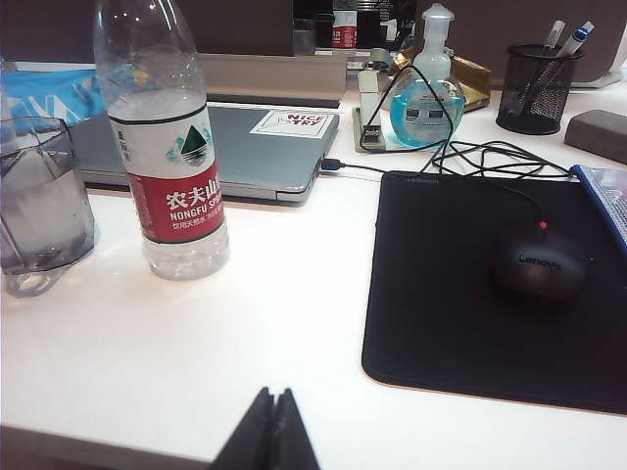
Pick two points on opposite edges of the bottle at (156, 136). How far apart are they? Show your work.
True size ~ 5.8 cm
Opposite edges: (118, 146), (208, 125)
Apparent size = sqrt((208 - 118)**2 + (146 - 125)**2) = 92 px
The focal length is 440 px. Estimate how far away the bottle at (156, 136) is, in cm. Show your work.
Depth = focal length * true size / apparent size = 440 * 5.8 / 92 = 27.7 cm
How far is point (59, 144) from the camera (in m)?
0.32
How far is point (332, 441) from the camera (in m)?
0.23
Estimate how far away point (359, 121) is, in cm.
61.6
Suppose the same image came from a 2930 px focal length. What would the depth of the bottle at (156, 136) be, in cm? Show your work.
Depth = focal length * true size / apparent size = 2930 * 5.8 / 92 = 184.7 cm
